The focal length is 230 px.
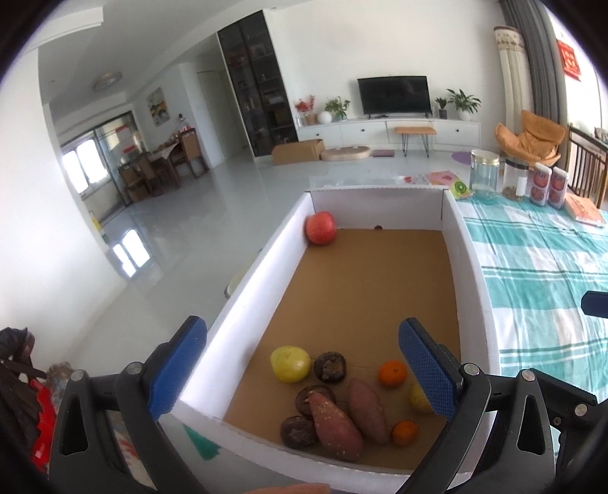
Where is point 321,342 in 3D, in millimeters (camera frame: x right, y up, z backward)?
(29, -129, -314)

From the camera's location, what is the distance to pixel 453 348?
24.8 cm

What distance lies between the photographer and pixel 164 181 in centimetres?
369.3

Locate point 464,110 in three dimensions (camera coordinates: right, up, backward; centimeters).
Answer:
(188.9, 162.5, -184.6)

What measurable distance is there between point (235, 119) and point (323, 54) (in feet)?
8.42

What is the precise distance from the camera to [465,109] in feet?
6.00

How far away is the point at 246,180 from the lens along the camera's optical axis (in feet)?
9.31

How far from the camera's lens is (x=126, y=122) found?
11.517 feet

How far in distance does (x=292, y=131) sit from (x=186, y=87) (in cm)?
227.9

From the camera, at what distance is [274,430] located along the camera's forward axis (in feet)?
0.73

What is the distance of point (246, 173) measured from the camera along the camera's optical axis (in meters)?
3.10

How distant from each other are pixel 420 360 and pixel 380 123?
2.92 meters

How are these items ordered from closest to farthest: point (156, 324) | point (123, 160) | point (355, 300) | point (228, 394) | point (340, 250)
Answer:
point (228, 394) → point (355, 300) → point (340, 250) → point (156, 324) → point (123, 160)

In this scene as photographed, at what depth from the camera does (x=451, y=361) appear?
0.07 meters

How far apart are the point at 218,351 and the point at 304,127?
10.119ft

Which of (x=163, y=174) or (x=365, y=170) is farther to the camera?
(x=163, y=174)

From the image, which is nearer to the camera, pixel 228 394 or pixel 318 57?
pixel 228 394

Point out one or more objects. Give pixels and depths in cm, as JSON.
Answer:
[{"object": "white cardboard box", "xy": [467, 266], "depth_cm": 25.3}, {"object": "yellow fruit", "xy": [290, 363], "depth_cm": 25.7}, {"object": "red apple", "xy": [321, 227], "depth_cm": 46.1}]
